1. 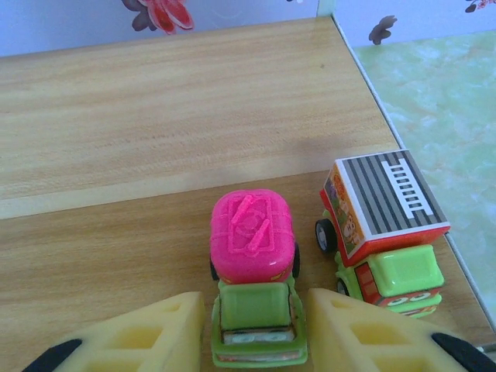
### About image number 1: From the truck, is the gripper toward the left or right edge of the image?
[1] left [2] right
1

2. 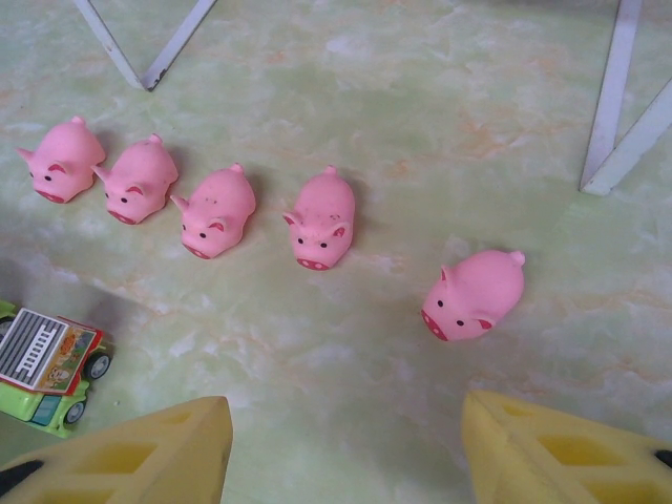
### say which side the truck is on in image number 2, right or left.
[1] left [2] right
1

